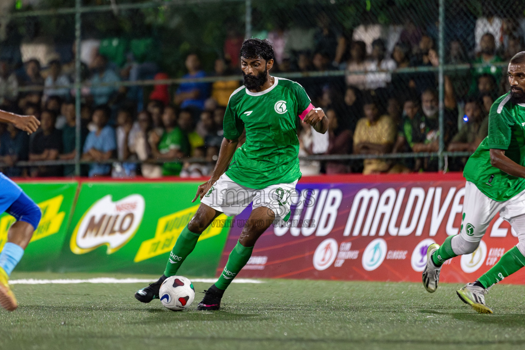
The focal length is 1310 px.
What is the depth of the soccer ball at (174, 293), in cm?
1036.7
